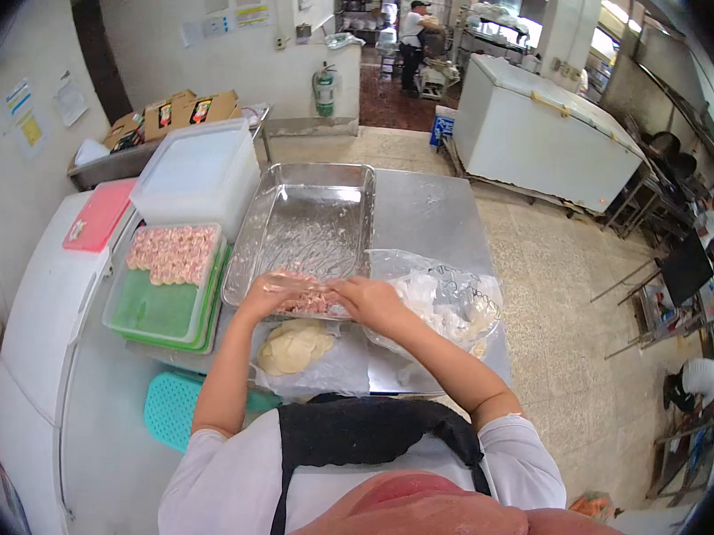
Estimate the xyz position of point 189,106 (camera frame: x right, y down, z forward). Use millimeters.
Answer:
(-670, -659, 813)

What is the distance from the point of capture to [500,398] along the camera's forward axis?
344mm

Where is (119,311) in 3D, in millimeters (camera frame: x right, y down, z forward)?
(-596, 111, 492)

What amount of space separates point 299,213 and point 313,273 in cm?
21.2

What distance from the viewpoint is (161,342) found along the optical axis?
0.49 metres

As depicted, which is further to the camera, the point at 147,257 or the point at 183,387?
the point at 183,387

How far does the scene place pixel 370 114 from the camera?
288.5 cm

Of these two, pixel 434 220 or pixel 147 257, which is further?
pixel 434 220

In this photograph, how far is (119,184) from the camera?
0.86 metres

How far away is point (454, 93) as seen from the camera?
3.18 metres

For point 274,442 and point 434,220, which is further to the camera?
point 434,220

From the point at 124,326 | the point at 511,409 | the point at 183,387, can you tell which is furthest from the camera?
the point at 183,387

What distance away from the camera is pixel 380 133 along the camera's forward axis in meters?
2.47

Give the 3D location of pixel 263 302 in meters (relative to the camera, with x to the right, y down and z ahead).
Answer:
(-0.156, 0.058, 0.437)

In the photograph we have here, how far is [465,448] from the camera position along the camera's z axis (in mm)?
224

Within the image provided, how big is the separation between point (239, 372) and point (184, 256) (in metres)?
0.34

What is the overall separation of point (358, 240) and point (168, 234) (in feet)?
1.65

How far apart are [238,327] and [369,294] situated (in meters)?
0.22

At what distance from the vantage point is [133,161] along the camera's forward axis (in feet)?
2.55

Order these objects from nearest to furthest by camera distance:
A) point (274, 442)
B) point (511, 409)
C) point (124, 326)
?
point (274, 442) < point (511, 409) < point (124, 326)

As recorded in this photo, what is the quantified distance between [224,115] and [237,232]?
1.810 feet

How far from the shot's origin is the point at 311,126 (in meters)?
2.22

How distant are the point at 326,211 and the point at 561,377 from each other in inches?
71.00
